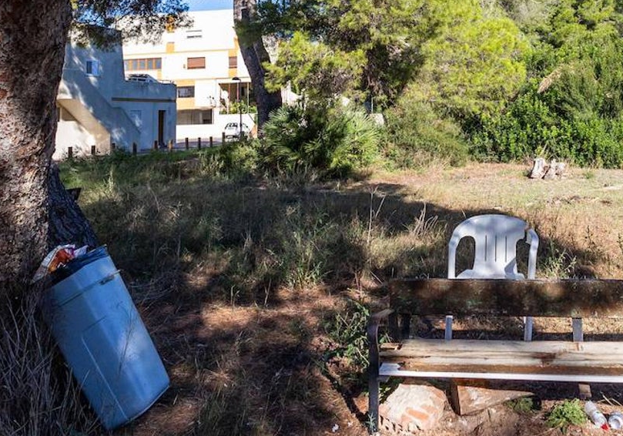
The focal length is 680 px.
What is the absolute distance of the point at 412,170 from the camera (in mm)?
15130

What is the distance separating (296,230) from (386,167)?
921cm

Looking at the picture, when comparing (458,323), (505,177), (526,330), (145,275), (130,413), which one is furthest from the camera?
(505,177)

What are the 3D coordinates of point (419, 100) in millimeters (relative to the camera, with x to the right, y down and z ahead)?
(2508, -2730, 15474)

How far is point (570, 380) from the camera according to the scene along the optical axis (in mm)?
2974

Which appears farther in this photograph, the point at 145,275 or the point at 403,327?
the point at 145,275

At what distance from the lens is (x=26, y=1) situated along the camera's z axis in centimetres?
305

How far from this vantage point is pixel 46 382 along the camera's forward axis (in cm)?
298

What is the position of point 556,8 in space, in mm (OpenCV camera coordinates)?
(11524, -9876, 30790)

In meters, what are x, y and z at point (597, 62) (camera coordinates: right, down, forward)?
(6.99, -3.80, 15.94)

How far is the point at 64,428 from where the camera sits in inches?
116

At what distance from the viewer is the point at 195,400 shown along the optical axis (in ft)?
11.2

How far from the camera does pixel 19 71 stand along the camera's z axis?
323 centimetres

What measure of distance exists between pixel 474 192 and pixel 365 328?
695 cm

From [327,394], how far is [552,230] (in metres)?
3.84

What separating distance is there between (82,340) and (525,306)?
207cm

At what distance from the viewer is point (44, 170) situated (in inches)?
139

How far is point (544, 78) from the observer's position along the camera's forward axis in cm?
1627

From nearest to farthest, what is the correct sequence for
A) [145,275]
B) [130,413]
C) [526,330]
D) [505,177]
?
[130,413] → [526,330] → [145,275] → [505,177]

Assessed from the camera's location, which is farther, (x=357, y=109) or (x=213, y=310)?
(x=357, y=109)

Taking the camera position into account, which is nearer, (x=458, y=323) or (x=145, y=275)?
(x=458, y=323)

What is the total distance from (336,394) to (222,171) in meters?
10.9

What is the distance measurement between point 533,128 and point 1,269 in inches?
587
